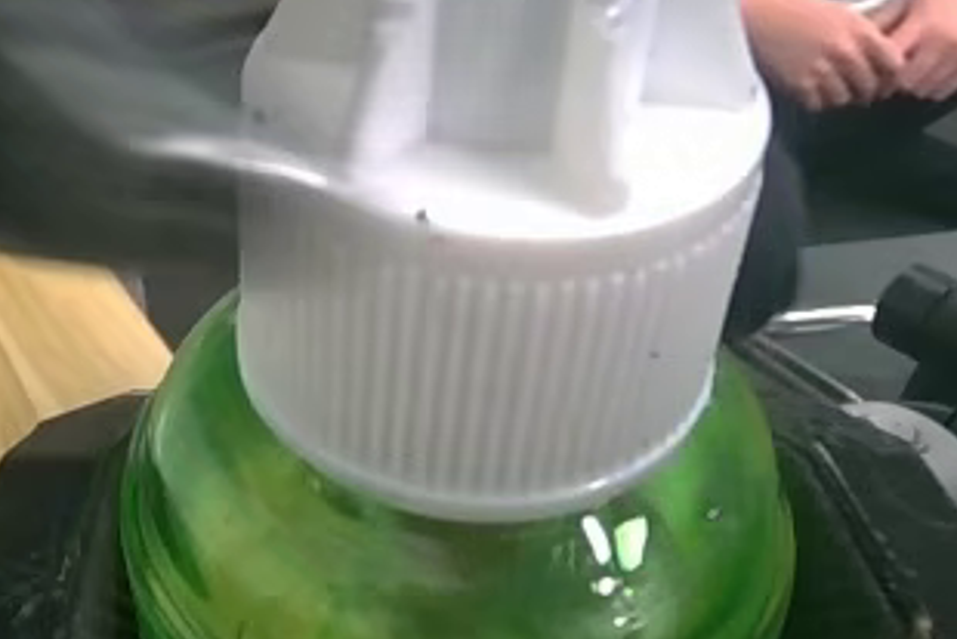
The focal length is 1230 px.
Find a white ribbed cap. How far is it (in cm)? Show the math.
Pixel: (483, 325)
Edges: (252, 56), (751, 68)
Size in the image = sqrt((751 - 252)**2 + (68 - 56)**2) = 499 px
True size ~ 2.4 cm
Depth = focal length * true size / size in the image = 1230 * 2.4 / 499 = 5.9 cm
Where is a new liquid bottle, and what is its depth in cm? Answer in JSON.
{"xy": [461, 547], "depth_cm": 6.1}
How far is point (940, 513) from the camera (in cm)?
7.0
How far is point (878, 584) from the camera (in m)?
0.065
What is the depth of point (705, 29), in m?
0.057
